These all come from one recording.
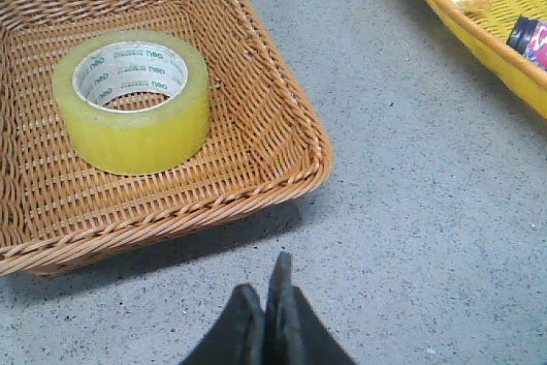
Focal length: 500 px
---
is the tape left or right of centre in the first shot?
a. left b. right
a
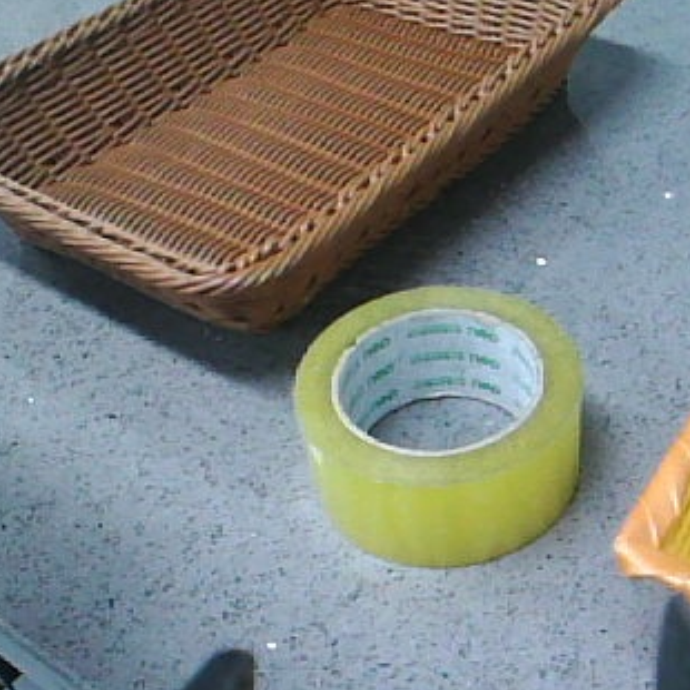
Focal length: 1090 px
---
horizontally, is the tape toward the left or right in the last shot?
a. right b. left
a
